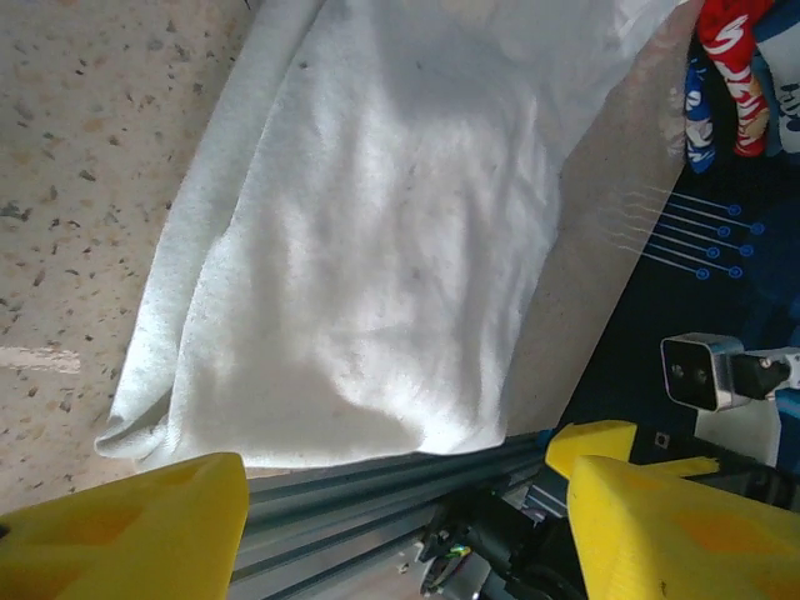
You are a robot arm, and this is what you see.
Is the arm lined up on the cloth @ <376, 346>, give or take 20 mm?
no
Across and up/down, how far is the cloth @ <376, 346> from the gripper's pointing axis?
left 13 mm; down 39 mm
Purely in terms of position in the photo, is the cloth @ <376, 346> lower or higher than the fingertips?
higher
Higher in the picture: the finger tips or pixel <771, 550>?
the finger tips
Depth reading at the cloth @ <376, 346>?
206 mm
